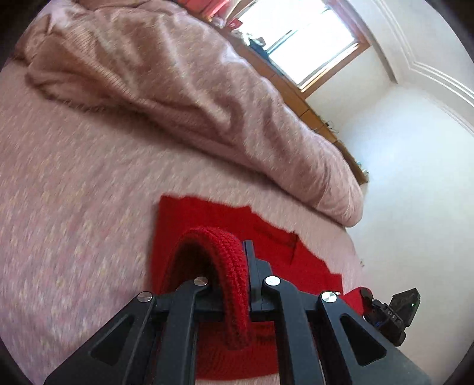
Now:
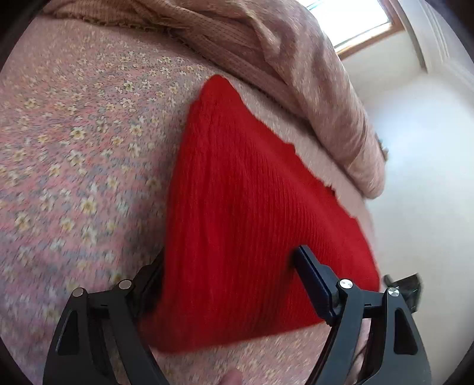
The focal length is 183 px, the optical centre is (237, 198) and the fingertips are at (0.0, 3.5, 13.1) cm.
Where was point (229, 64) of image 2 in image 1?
[192, 141]
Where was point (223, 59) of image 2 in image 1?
[187, 137]
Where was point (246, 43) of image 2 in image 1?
[202, 123]
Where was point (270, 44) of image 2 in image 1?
[221, 122]
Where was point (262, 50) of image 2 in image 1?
[215, 128]
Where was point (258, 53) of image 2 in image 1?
[213, 130]
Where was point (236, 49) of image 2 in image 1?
[196, 128]
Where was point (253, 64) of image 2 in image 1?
[212, 139]
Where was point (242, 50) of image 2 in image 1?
[200, 129]
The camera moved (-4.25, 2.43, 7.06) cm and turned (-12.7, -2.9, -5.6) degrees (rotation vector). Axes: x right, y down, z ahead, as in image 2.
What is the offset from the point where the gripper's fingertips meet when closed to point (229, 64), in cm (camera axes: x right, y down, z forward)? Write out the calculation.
Match in image 1: (192, 141)
Lens distortion: too large to triangulate
Depth by eye ≈ 22.6 cm
Right of the camera ≈ -1.3 cm
Down from the camera ≈ -20.7 cm
From the fingertips = (right, down, depth) - fingertips = (-1.3, -20.7, 22.6) - (0.0, 3.5, 13.1) = (-1.3, -24.2, 9.5) cm
Would the fingertips close on that exact spot? no
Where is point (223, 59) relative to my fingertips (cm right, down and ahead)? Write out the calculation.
Match in image 1: (187, 137)
Lens distortion: too large to triangulate
Depth by eye ≈ 21.6 cm
Right of the camera ≈ -2.0 cm
Down from the camera ≈ -20.9 cm
From the fingertips = (right, down, depth) - fingertips = (-2.0, -20.9, 21.6) - (0.0, 3.5, 13.1) = (-2.0, -24.4, 8.5) cm
Would the fingertips close on that exact spot? no
